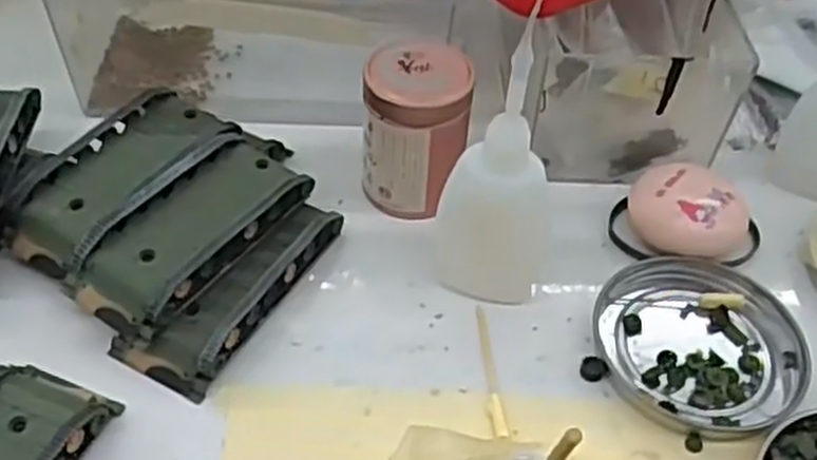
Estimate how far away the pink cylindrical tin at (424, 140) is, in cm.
36.0
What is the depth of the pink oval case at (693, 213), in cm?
36.2
